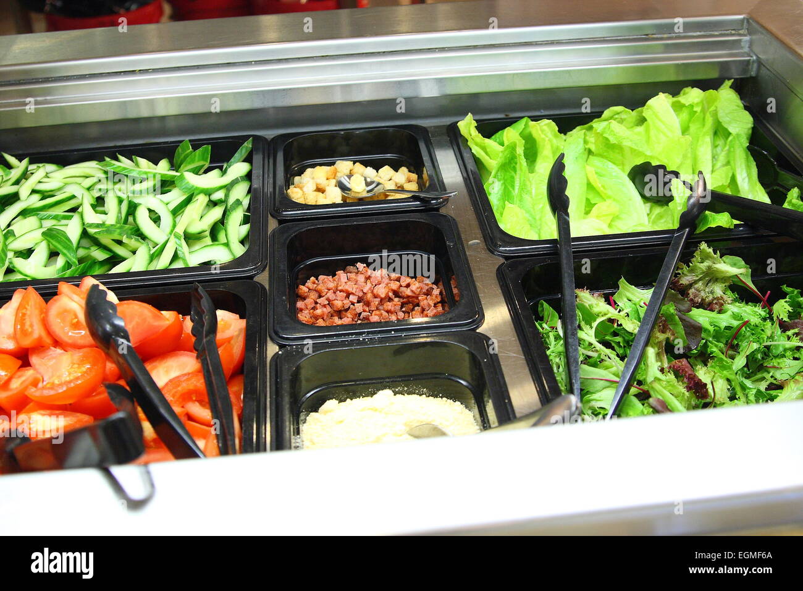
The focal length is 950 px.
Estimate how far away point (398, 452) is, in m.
0.509
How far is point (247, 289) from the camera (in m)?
0.752
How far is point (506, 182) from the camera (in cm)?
86.9
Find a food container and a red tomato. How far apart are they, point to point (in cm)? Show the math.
Food container: at (382, 371), depth ≈ 72.3 cm
Red tomato: at (73, 378), depth ≈ 65.0 cm
Offset in the image plane ≈ 20.9 cm
Depth offset = 72.3 − 65.0 = 7.3 cm
Distance = √(offset in the image plane² + depth offset²) = √(20.9² + 7.3²) = 22.1 cm
